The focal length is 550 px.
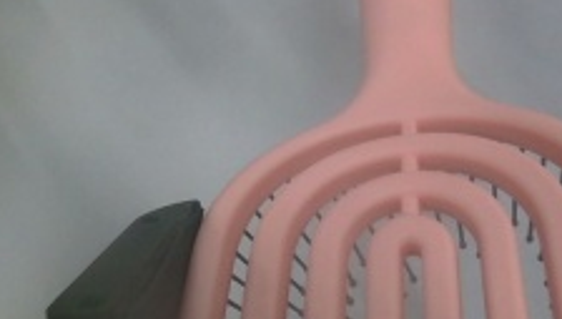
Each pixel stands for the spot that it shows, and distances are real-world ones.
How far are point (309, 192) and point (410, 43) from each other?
0.036 meters

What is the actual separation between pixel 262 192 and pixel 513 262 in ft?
0.132

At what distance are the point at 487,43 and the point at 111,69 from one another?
6.26 inches

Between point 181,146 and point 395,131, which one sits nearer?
point 395,131

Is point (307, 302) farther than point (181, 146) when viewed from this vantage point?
No

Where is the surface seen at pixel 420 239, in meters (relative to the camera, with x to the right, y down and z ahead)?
(0.020, 0.011, 0.075)

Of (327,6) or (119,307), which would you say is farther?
(327,6)

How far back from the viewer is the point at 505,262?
0.069m

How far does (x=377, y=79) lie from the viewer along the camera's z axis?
98 millimetres

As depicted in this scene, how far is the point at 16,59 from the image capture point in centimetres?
25.9

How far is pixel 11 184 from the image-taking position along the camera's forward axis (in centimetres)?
23.9

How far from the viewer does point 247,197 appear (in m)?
0.089

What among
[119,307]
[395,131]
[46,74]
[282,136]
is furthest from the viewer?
[46,74]

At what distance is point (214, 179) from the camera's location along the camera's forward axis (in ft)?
0.723

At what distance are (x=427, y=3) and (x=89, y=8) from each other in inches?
7.67

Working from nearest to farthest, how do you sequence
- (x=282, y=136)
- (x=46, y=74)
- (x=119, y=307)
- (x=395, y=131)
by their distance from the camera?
(x=119, y=307)
(x=395, y=131)
(x=282, y=136)
(x=46, y=74)

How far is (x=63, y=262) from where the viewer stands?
22.2 centimetres

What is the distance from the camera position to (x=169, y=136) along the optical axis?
230mm

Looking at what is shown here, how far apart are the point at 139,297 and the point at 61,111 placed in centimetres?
19.4

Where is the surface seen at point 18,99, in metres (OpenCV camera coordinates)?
(-0.112, -0.025, 0.252)

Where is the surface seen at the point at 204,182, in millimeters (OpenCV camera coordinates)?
(-30, 9, 221)

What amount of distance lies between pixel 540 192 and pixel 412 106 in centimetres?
2.8

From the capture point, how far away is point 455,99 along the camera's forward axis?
9.3 cm
